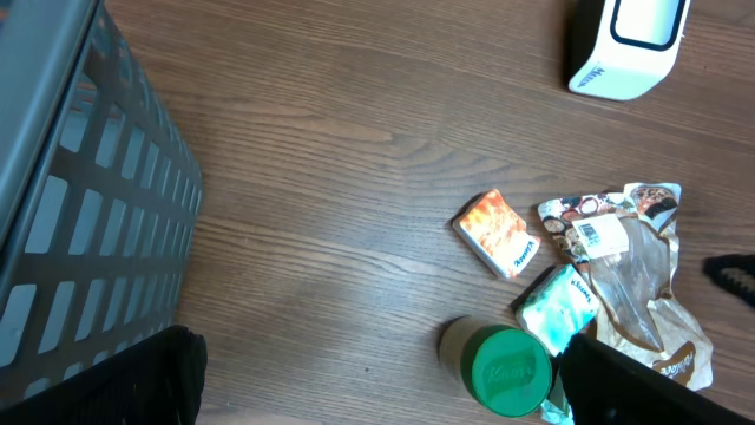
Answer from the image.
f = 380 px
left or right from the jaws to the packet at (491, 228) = right
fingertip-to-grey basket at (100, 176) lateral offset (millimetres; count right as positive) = -113
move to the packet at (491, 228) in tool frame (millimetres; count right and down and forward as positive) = [107, 101, 252]
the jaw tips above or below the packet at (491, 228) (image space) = below
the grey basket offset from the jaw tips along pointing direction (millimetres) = 75
